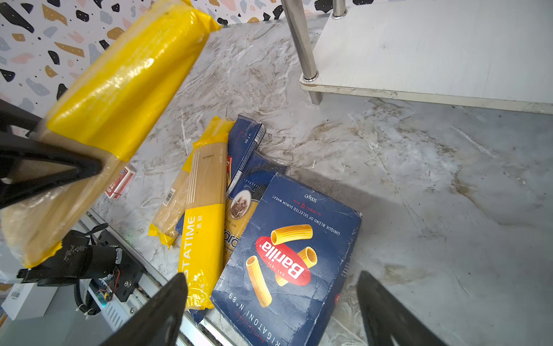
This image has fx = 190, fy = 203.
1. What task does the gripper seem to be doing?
It seems to be picking up or moving a yellow-and-clear packet of pasta.
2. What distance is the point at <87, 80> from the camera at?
About 156 mm.
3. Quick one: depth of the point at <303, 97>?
About 447 mm.
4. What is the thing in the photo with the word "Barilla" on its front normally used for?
It is used to package and store dry pasta.
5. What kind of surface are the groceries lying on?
A grey, marble-patterned surface
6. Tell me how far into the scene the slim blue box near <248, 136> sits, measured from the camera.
About 417 mm.
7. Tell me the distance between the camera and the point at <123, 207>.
About 534 mm.
